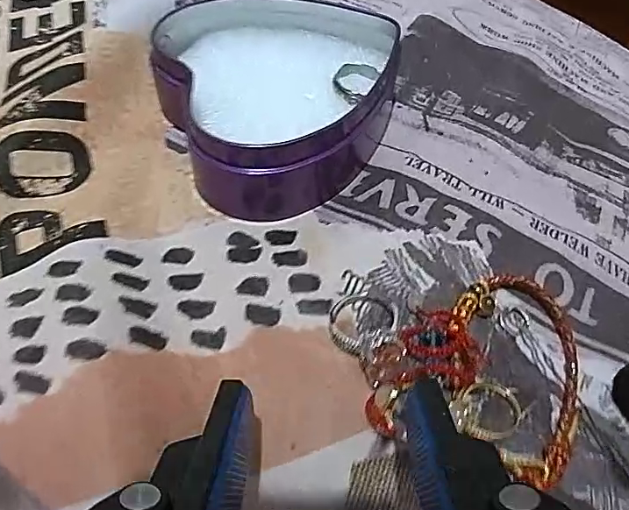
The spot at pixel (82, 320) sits 14.0 centimeters from the camera.
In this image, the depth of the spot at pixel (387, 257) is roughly 17.6 centimeters.
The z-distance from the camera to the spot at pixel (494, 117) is 21.7 centimeters.
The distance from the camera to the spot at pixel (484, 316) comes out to 16.5 centimeters.
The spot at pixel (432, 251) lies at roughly 17.7 centimeters from the camera.
